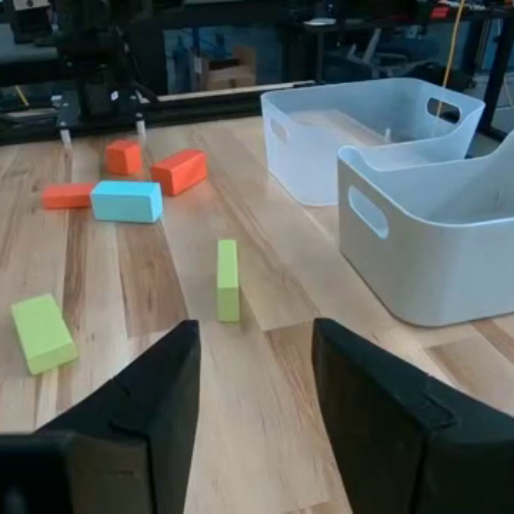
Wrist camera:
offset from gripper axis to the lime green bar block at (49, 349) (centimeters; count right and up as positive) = -12, -10
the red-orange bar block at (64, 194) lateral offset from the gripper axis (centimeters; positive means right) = -17
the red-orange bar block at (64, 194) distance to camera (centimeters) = 47
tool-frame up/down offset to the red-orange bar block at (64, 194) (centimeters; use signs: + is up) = -5
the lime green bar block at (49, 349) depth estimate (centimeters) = 28
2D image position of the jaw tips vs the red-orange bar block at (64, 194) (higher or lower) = lower
